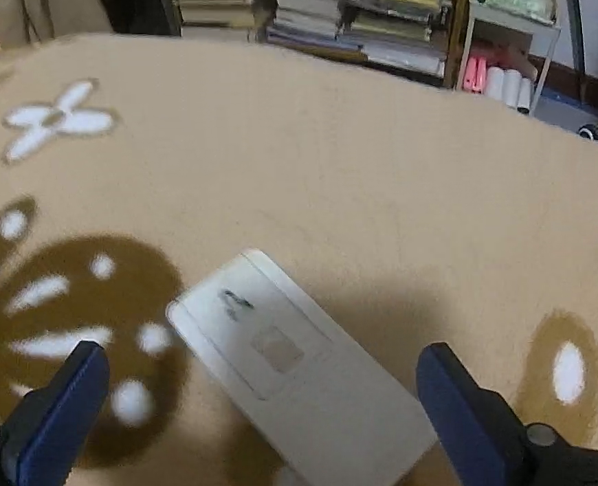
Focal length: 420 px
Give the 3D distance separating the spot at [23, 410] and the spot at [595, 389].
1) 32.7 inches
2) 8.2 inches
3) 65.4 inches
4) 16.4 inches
2
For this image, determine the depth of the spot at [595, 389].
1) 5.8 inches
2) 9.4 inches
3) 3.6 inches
1
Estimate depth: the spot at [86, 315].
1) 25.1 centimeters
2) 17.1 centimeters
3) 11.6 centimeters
2
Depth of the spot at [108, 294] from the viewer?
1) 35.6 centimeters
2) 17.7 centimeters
2
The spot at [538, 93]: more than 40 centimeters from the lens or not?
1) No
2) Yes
2
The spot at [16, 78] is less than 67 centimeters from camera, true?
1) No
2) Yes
2
